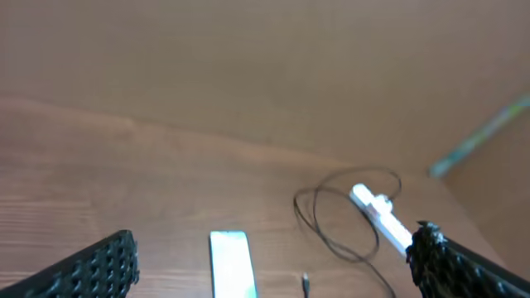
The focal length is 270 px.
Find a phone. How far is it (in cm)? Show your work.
Location: (233, 273)
Opposite edges: (212, 266), (251, 263)
Size in pixels = √((251 - 212)² + (266 - 263)²) = 39 px
Actual size ≈ 7.3 cm
Distance from the camera = focal length · actual size / size in pixels = 270 · 7.3 / 39 = 50.5 cm
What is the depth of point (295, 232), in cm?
60.4
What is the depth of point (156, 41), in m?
0.54
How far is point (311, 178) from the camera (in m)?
0.76
